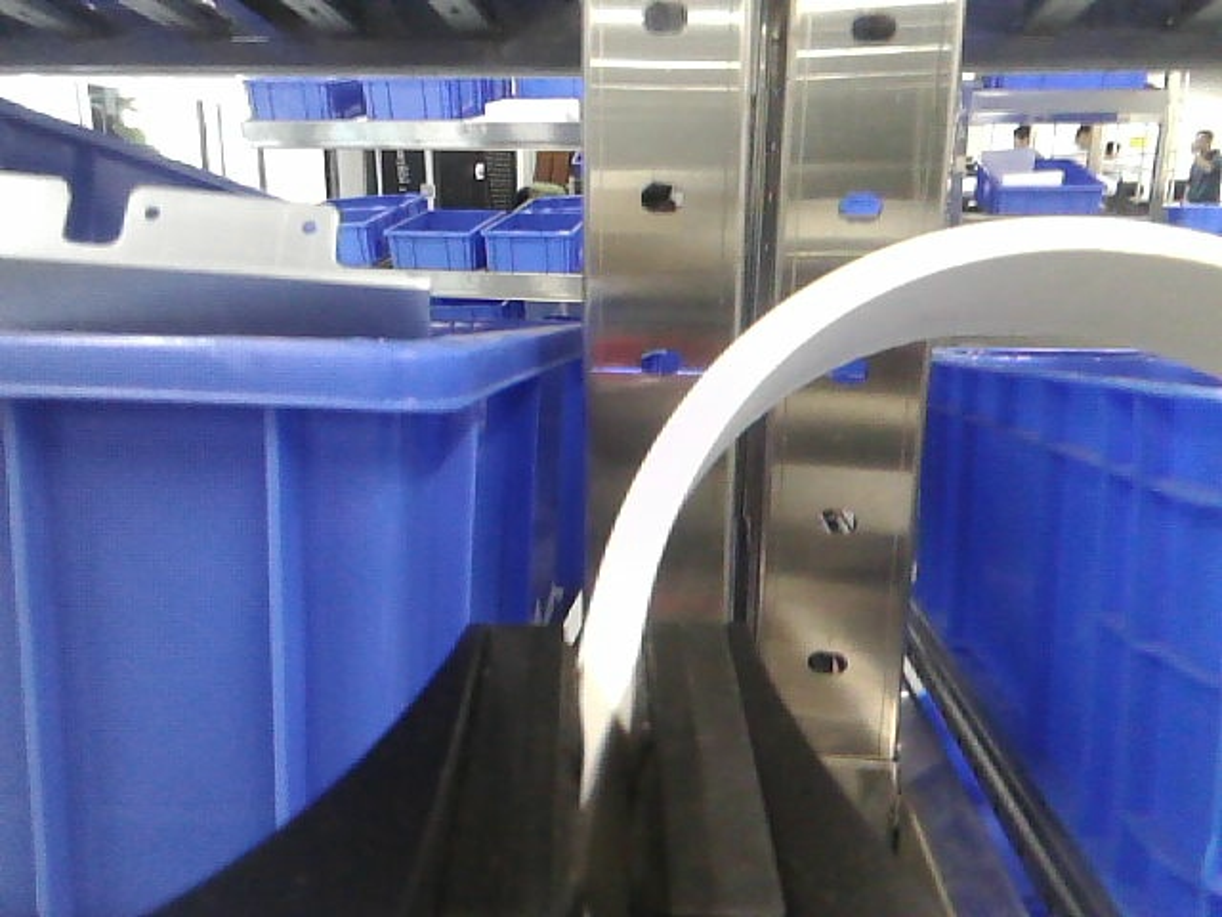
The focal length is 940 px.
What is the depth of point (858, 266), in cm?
12.3
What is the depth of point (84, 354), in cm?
21.9
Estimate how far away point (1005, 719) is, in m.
0.411
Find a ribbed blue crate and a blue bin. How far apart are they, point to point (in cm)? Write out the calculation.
Ribbed blue crate: at (1072, 577), depth ~ 34.8 cm
Blue bin: at (440, 239), depth ~ 184.5 cm
Offset across the image ~ 61.3 cm
Depth offset = 184.5 - 34.8 = 149.7 cm
Straight-line distance = sqrt(offset across the image**2 + depth offset**2) = sqrt(61.3**2 + 149.7**2) = 161.8 cm
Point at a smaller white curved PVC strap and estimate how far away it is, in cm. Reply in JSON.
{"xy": [1089, 277], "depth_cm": 13.1}
